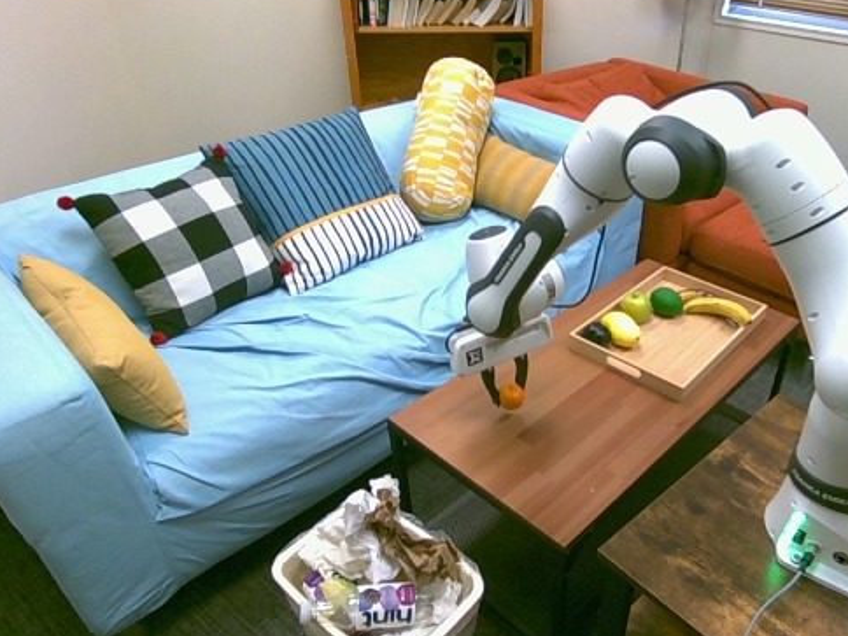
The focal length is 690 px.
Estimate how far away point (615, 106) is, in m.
0.885
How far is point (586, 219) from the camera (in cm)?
95.6
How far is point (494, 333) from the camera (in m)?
1.076
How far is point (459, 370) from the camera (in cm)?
123.1
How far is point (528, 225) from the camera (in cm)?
97.3
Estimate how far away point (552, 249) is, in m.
0.969
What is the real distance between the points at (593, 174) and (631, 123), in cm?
8.2
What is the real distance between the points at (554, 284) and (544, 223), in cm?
18.0
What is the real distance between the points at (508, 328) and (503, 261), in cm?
10.8
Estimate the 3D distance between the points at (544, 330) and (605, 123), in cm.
48.3
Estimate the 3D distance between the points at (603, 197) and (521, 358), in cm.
44.4
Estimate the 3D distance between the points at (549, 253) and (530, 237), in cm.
3.6
